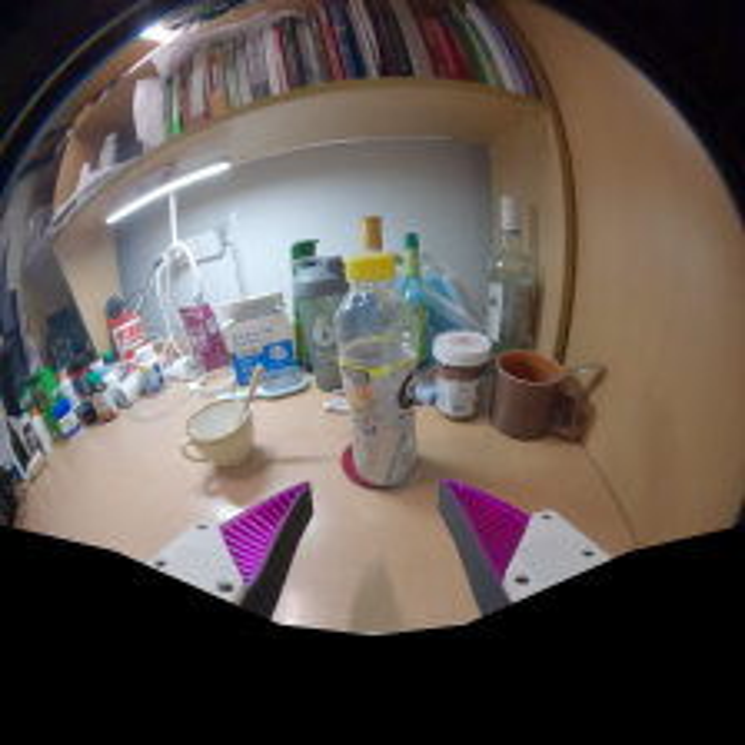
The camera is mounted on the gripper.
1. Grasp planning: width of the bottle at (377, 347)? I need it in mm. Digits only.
64
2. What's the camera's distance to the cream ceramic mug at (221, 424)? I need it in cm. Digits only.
37
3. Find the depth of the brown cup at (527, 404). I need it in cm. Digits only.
34
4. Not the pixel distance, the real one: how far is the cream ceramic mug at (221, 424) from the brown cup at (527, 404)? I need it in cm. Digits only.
42
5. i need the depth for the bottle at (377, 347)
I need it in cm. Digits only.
24
